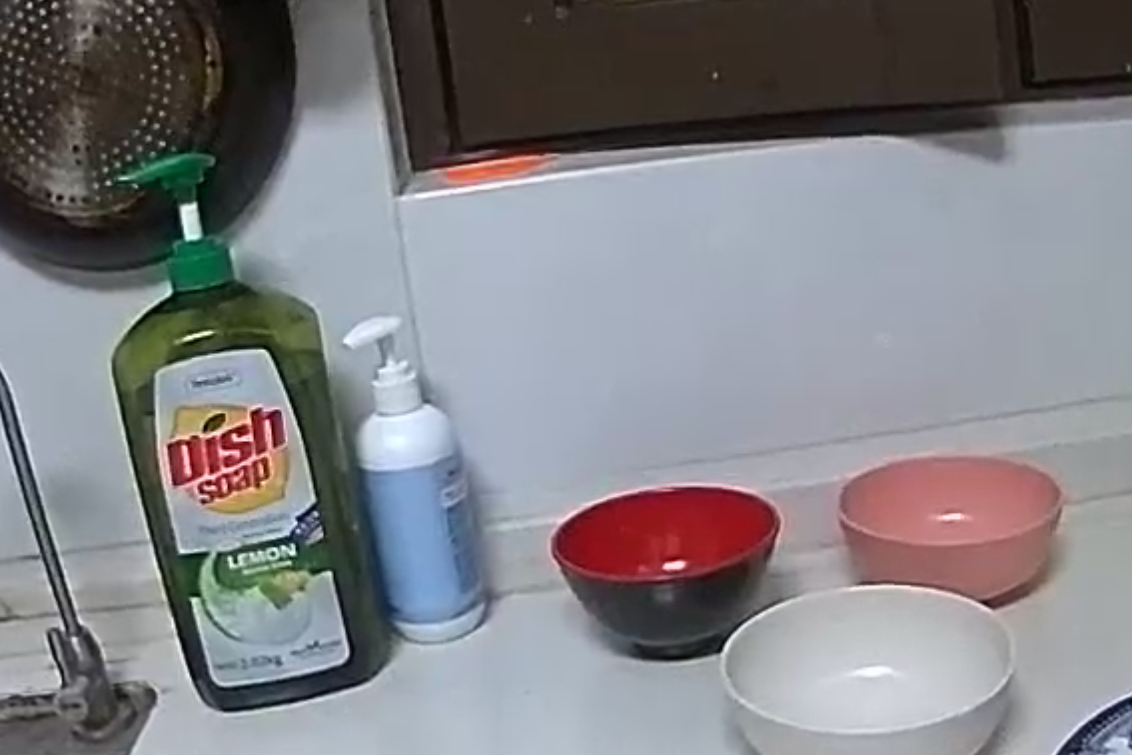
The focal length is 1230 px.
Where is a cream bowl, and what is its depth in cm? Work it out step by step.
Position in the image: (879, 686)
Edges: (727, 692), (1007, 692)
Size in the image = 1007 - 727 = 280 px
Actual size ≈ 12.6 cm
Depth = focal length · actual size / size in the image = 1230 · 12.6 / 280 = 55.4 cm
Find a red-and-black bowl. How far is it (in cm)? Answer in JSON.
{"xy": [667, 586], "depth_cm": 59.5}
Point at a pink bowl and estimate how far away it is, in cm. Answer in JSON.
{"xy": [989, 496], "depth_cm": 70.1}
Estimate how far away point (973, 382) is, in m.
0.750
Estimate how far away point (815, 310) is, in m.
0.729
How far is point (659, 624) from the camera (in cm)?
61.5
